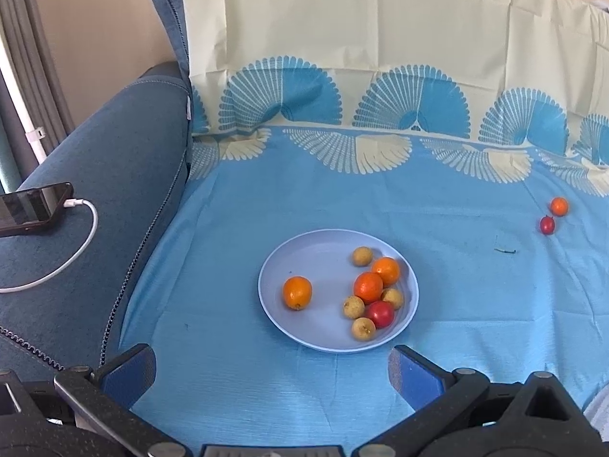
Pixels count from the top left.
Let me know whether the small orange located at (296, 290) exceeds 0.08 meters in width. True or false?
false
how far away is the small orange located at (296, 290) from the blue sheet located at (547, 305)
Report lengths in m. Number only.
0.354
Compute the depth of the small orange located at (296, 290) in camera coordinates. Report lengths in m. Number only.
0.417
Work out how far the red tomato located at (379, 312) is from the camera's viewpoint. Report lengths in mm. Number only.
394
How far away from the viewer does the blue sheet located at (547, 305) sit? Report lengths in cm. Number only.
38.8
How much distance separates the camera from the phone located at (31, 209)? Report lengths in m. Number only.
0.331
